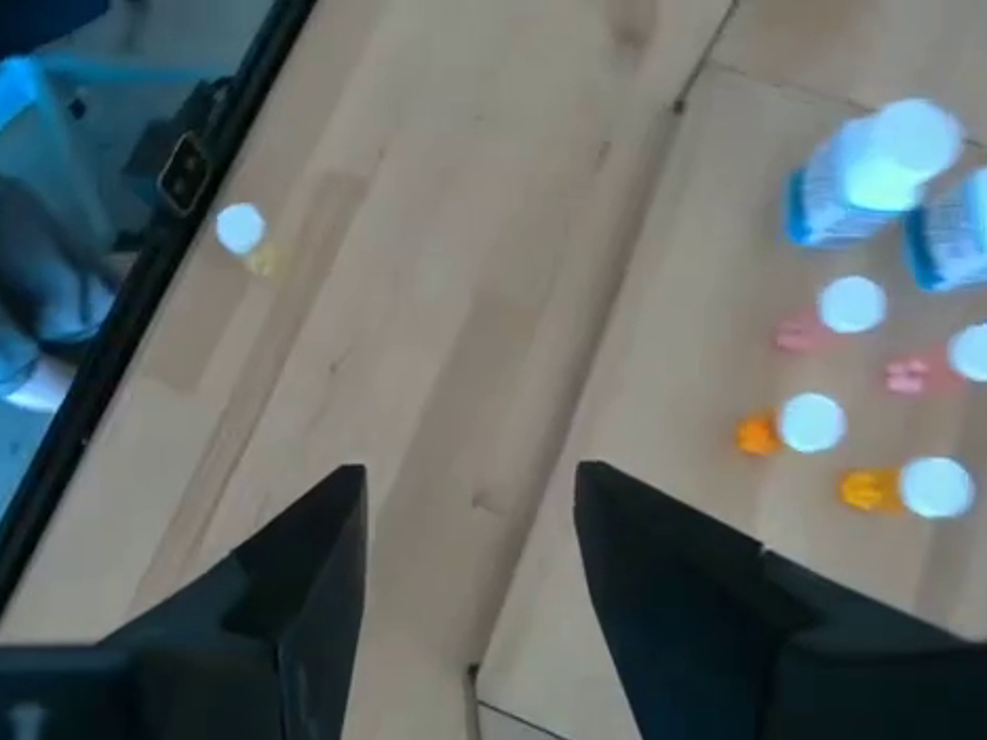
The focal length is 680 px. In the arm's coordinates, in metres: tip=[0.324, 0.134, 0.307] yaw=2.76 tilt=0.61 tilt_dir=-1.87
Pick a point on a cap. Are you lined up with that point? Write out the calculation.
Cap: at (937, 481)
Going straight down, the gripper lands at: (455, 533)
Offset right in the picture ≈ 0.220 m
Offset up in the picture ≈ 0.020 m
Picture right, in the arm's axes = (cos(yaw), sin(yaw)) = (cos(2.76), sin(2.76)) = (-0.928, 0.372)
Picture up, in the arm's axes = (-sin(yaw), cos(yaw)) = (-0.372, -0.928)
Move = offset right * picture right + offset up * picture up = 0.220 * (-0.928, 0.372) + 0.020 * (-0.372, -0.928) = (-0.212, 0.063) m
New position = tip + move = (0.324, 0.134) + (-0.212, 0.063) = (0.112, 0.197) m
Distance to move = sqrt((-0.212)^2 + 0.063^2) = 0.221 m
Lined up (within 0.02 m)? 0.221 >= 0.02, so no
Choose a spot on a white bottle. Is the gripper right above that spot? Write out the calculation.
White bottle: at (869, 169)
Going straight down, the gripper lands at: (455, 533)
Offset right in the picture ≈ 0.201 m
Offset up in the picture ≈ 0.169 m
Picture right, in the arm's axes = (cos(yaw), sin(yaw)) = (cos(2.76), sin(2.76)) = (-0.928, 0.372)
Picture up, in the arm's axes = (-sin(yaw), cos(yaw)) = (-0.372, -0.928)
Move = offset right * picture right + offset up * picture up = 0.201 * (-0.928, 0.372) + 0.169 * (-0.372, -0.928) = (-0.249, -0.082) m
New position = tip + move = (0.324, 0.134) + (-0.249, -0.082) = (0.075, 0.052) m
Distance to move = sqrt((-0.249)^2 + (-0.082)^2) = 0.262 m
Lined up (within 0.02 m)? 0.262 >= 0.02, so no
